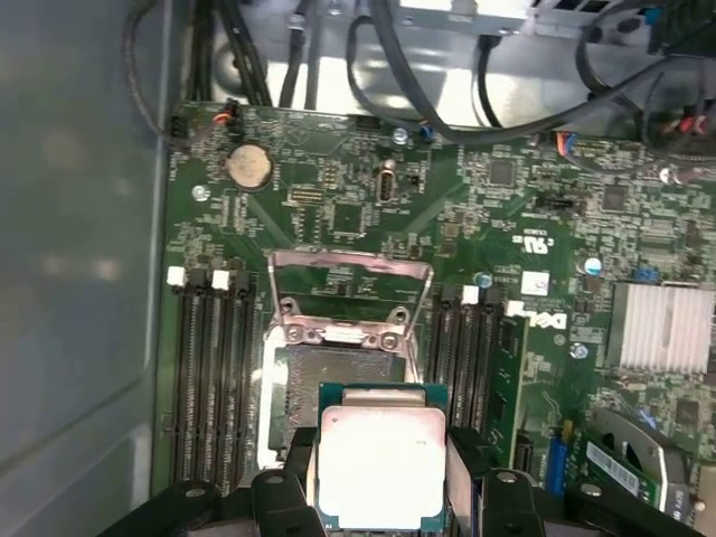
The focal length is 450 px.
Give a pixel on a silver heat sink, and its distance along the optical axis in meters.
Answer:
(666, 327), 0.217 meters

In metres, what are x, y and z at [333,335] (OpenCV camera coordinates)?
(-0.011, 0.029, 0.216)

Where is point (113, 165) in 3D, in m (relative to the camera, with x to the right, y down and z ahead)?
(-0.095, -0.043, 0.172)

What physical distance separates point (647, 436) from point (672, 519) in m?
0.089

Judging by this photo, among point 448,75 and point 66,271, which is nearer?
point 66,271

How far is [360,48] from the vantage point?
0.754 ft

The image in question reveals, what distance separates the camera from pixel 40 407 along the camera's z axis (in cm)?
14.0

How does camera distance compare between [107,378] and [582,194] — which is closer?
[107,378]

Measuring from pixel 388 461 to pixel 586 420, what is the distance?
13.5cm

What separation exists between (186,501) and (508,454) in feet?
0.483

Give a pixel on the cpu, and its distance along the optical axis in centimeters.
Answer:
(380, 464), 15.1 centimeters

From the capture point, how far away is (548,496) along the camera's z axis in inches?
4.24

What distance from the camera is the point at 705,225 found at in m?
0.225

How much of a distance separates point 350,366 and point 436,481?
0.079 m

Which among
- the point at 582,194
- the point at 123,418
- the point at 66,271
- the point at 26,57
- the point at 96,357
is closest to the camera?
the point at 26,57

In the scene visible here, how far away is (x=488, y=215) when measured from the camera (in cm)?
22.2

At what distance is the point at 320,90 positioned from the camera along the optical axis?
23.1cm

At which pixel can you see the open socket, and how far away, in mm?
(336, 363), 220 mm

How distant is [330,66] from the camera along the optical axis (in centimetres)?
23.0

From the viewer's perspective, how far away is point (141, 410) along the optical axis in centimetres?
21.5
